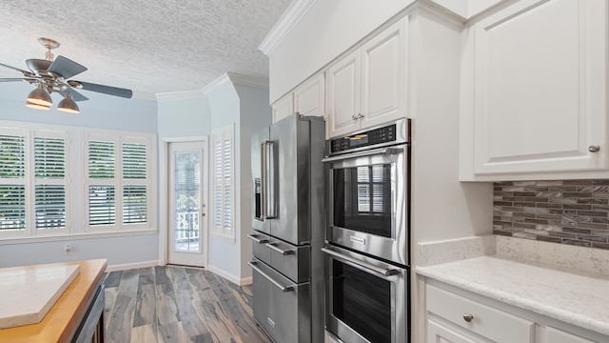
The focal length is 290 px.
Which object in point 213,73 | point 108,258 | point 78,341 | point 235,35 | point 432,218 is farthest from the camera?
point 108,258

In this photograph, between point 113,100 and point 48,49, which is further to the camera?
point 113,100

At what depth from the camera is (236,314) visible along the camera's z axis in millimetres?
3002

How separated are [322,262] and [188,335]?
152 centimetres

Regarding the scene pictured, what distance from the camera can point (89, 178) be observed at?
172 inches

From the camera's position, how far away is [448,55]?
1.54m

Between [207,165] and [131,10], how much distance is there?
2.53m

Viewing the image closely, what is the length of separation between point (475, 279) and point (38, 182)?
5246 millimetres

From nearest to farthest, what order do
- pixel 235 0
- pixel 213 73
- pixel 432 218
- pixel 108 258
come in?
pixel 432 218 → pixel 235 0 → pixel 213 73 → pixel 108 258

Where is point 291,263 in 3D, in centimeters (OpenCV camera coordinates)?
(-9, 64, 206)

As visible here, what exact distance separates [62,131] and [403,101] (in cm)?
484

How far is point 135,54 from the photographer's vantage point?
3.19 metres

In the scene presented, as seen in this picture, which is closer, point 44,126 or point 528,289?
point 528,289

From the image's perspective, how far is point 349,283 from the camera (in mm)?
1781

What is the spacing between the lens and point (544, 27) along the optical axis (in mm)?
1276

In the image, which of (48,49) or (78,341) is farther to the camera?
(48,49)

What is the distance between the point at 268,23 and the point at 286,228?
1.78 metres

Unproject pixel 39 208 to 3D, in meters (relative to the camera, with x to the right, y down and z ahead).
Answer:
(-3.70, 0.51, 4.11)

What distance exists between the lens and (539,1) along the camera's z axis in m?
1.30

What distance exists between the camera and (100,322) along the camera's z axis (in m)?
1.58

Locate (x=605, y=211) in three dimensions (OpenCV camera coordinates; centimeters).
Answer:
(135, 18, 132)

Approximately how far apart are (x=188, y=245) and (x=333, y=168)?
3692 mm

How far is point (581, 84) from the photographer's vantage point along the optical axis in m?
1.17
